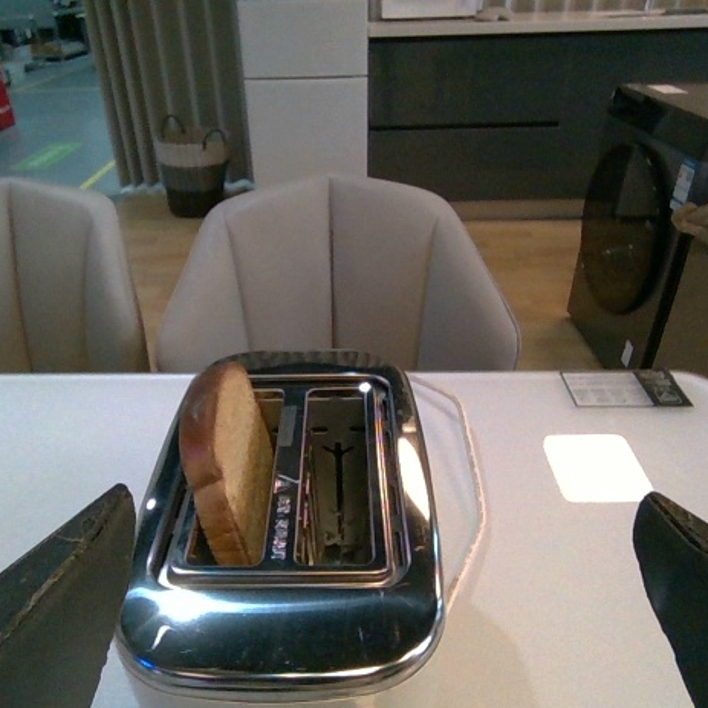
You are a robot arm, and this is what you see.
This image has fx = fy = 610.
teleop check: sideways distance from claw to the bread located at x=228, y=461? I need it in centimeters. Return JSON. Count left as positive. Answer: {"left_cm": 6.3}
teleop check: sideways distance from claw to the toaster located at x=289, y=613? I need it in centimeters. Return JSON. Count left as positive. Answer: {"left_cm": 2.7}
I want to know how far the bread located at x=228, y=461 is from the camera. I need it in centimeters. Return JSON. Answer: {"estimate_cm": 31.6}
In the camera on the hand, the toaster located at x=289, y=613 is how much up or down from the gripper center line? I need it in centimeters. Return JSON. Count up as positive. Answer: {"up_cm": -15.2}
